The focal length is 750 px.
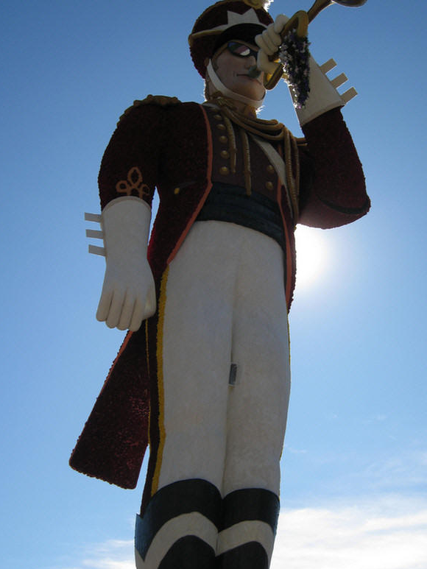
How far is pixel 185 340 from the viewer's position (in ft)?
11.2

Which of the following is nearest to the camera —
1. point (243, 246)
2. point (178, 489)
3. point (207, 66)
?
point (178, 489)

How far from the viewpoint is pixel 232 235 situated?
3.77 m

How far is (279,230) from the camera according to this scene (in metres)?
3.98

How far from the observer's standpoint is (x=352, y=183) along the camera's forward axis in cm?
419

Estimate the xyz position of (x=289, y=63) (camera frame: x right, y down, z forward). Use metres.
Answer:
(0.40, -1.17, 3.98)

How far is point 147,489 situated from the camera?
10.7ft

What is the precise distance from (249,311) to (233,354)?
246 mm

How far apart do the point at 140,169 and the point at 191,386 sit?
1.21m

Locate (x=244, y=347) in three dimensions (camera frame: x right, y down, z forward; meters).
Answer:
(0.14, 0.30, 3.50)

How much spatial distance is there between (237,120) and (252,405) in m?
1.68

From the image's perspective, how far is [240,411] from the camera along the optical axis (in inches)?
134

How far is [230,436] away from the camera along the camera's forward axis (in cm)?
335

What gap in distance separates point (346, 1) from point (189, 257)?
1572mm

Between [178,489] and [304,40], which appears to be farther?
[304,40]

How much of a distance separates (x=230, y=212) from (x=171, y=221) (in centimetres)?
30

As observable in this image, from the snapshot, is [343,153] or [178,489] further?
[343,153]

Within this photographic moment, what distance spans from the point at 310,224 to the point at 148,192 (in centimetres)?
110

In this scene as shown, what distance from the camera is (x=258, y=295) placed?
370cm

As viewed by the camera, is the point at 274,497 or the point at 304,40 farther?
the point at 304,40

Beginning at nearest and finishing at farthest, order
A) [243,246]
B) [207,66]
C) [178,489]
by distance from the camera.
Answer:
[178,489] → [243,246] → [207,66]

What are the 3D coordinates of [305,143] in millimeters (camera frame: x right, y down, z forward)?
(551, -838, 4476)

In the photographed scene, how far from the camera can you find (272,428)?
134 inches
